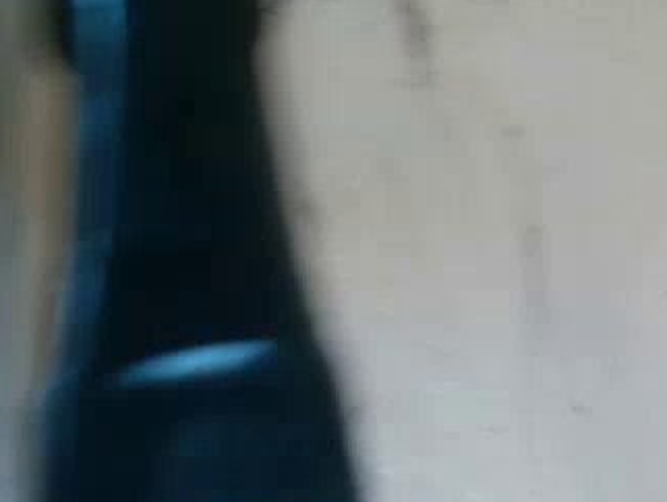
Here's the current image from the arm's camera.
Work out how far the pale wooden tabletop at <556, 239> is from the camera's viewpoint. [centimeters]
Somewhere near 27.5 cm.

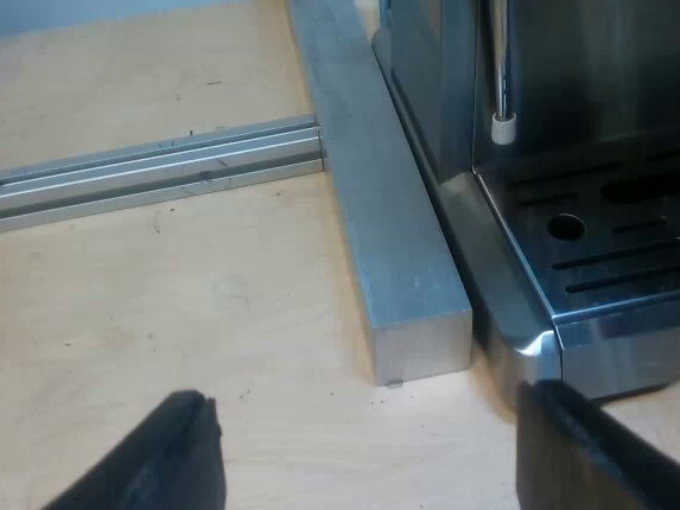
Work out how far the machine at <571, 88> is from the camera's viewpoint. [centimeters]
Somewhere near 38.6 cm.

